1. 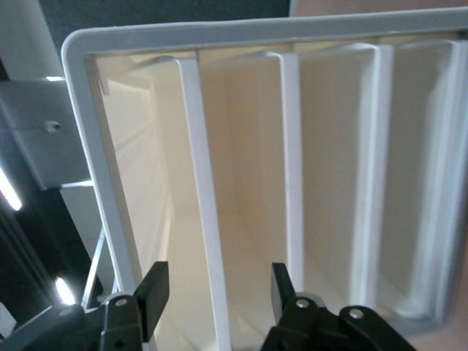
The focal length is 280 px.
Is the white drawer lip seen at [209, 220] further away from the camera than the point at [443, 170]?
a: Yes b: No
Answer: b
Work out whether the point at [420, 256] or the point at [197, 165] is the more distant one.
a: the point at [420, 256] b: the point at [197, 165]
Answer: a
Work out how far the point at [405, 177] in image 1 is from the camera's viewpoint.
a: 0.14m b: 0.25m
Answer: b
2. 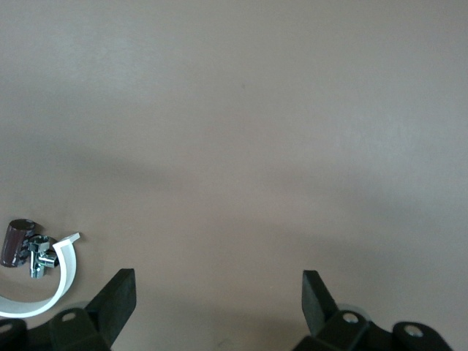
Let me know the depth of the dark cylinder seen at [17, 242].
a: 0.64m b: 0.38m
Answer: b
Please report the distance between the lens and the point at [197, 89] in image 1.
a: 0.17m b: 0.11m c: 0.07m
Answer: a
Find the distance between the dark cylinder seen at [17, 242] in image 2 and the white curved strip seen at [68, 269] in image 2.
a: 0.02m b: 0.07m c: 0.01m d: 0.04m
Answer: b
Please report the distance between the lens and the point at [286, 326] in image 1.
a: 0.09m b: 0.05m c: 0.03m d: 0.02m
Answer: a
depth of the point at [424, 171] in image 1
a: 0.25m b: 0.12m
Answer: a
